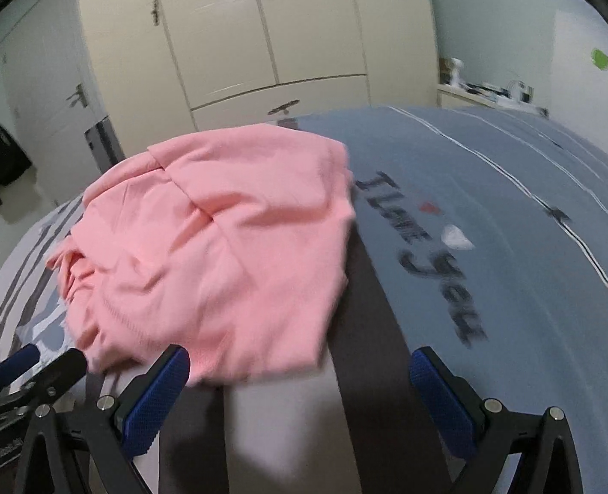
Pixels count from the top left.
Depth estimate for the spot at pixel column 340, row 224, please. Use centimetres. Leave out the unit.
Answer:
15.1
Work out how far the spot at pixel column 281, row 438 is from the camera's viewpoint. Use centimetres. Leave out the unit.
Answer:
9.6
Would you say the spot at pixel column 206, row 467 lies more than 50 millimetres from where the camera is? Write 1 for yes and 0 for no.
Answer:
1
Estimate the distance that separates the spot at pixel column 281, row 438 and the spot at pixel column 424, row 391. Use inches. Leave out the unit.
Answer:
2.6
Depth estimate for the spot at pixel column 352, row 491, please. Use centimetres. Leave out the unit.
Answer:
7.3
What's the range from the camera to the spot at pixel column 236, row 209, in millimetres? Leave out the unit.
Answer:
144
